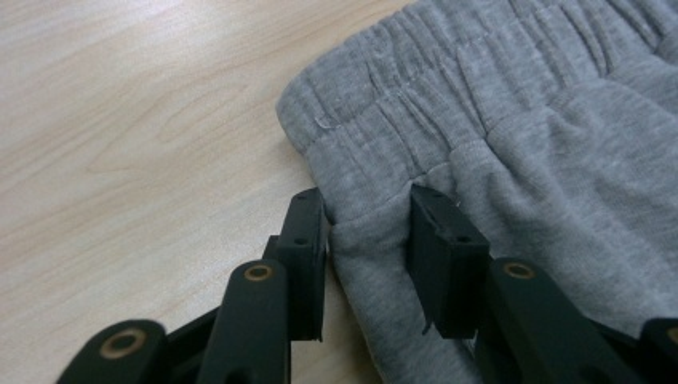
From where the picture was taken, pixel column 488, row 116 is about 0.101 metres away.
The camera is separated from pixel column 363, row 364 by 0.109 metres.
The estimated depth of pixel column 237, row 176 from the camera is 0.125 metres.
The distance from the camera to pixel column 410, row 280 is 0.093 metres.
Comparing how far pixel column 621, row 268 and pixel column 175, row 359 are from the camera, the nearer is pixel column 175, row 359.
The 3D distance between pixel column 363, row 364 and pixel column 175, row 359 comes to 0.065 metres.
